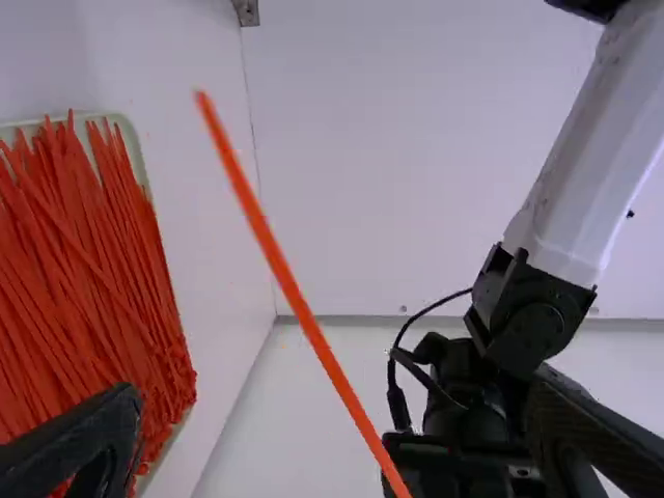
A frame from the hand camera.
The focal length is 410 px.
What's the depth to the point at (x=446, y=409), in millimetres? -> The depth is 272 mm.
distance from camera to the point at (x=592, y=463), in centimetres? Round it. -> It's 7 cm away.
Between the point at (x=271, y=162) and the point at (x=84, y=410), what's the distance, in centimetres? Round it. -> Around 78 cm, point to point.
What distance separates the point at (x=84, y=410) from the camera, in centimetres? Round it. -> It's 8 cm away.
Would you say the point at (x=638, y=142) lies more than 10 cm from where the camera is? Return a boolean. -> True
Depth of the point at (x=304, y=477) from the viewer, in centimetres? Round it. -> Roughly 60 cm from the viewpoint.
